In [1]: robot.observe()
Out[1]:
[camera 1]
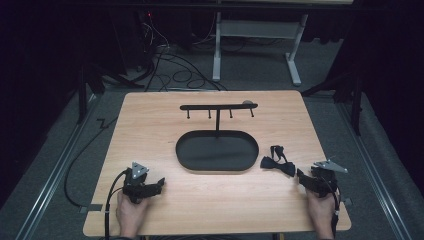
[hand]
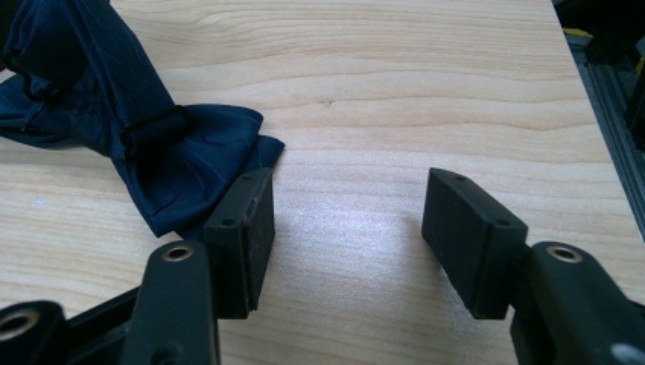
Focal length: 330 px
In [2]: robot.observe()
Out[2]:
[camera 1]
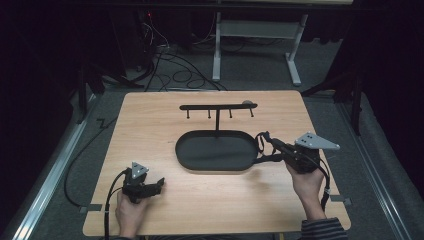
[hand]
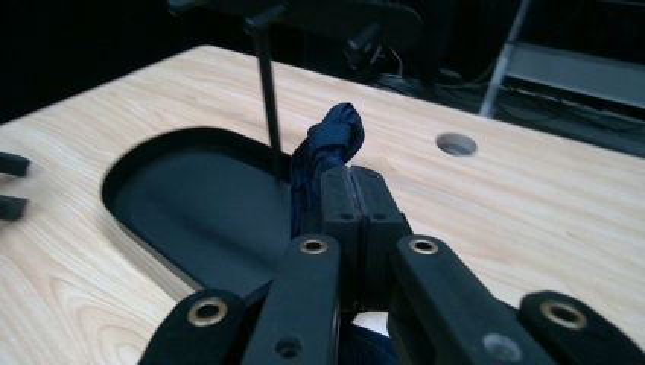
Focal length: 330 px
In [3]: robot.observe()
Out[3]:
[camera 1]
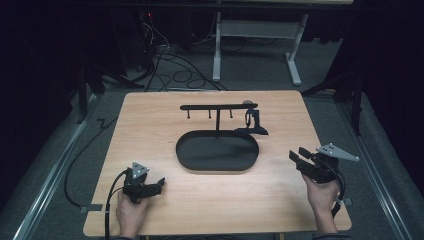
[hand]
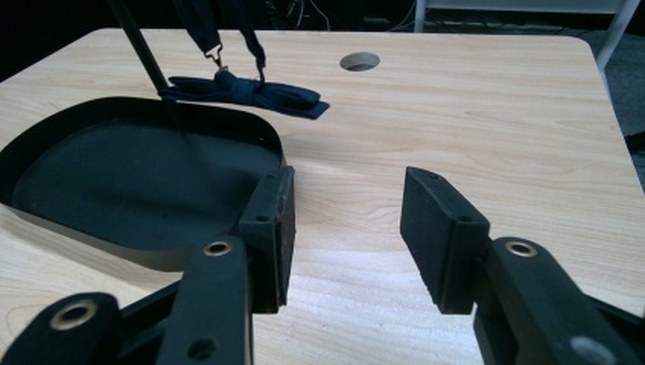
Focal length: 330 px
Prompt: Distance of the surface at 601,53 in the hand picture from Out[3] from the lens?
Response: approximately 1138 millimetres

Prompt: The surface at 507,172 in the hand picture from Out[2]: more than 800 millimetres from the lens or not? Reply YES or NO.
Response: NO

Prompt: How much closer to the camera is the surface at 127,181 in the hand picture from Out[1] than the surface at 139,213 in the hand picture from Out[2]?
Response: 227 millimetres

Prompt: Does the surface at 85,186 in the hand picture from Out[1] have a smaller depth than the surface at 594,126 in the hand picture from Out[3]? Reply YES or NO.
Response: YES

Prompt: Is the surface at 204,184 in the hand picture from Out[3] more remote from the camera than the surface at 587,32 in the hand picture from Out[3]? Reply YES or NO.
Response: NO

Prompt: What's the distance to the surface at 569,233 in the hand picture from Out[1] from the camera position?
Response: approximately 110 millimetres

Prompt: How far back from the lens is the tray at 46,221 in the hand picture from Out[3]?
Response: approximately 249 millimetres

